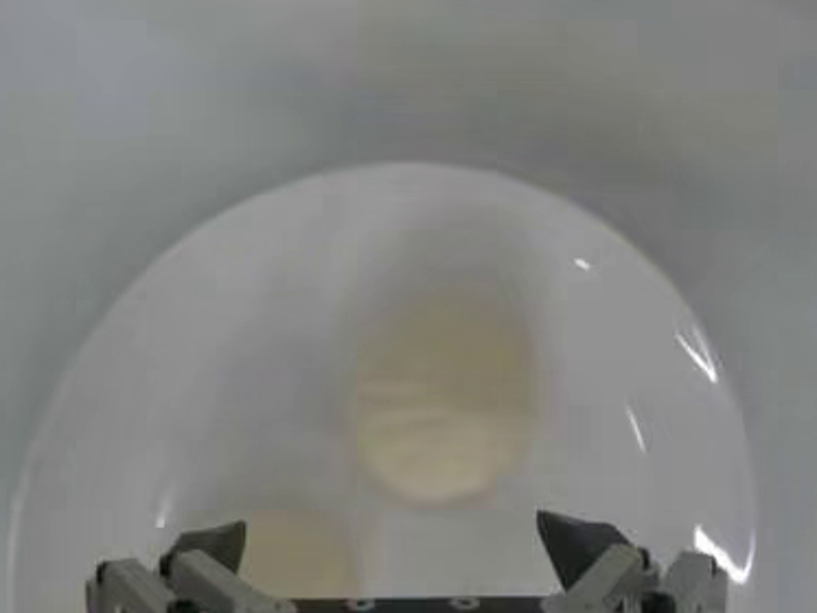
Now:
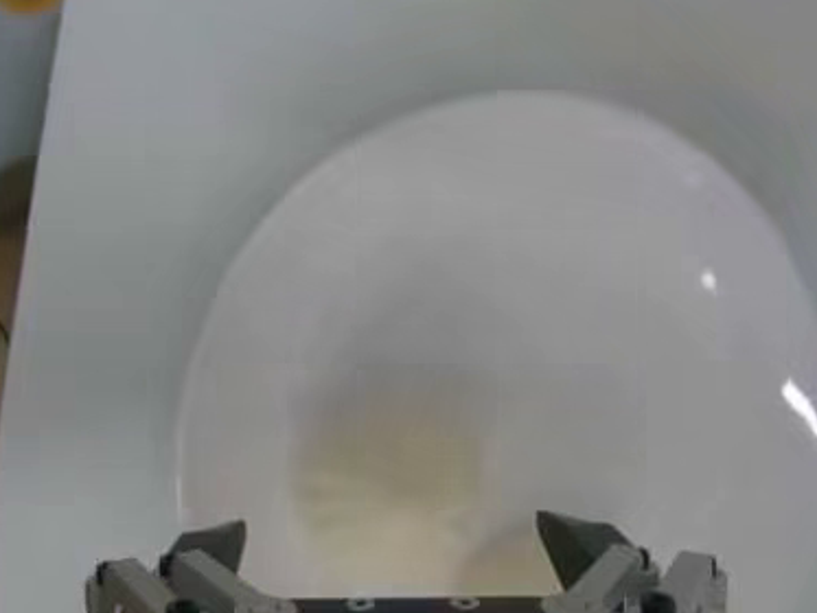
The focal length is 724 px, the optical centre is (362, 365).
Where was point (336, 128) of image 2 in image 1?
[194, 200]
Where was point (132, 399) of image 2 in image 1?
out of view
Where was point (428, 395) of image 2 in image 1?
[303, 493]
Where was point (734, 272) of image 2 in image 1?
[642, 349]
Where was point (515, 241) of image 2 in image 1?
[398, 322]
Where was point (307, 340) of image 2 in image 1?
[162, 440]
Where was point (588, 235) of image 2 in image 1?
[479, 312]
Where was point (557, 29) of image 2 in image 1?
[444, 85]
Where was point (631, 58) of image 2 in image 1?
[528, 114]
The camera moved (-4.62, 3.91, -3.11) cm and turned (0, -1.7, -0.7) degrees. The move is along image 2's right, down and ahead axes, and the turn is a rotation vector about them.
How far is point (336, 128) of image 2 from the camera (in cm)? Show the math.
In image 1: (194, 200)
Lens distortion: small
Without the rotation = (194, 200) rotated by (0, 1.7, 0.7) degrees = (218, 199)
Disparity in x = 218 - 336 = -118 px
Pixels from centre = 218 - 362 = -144 px
Depth = (focal length × move right - pixels from centre × move ahead) / disparity = (724 × (-4.62) - (-144) × (-3.11)) / (-118) = (-3344.88 - 447.84) / (-118) = -3792.72 / (-118) = 32.1 cm
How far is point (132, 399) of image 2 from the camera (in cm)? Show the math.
In image 1: out of view, so can't triangulate
Depth by eye ≈ 31.0 cm
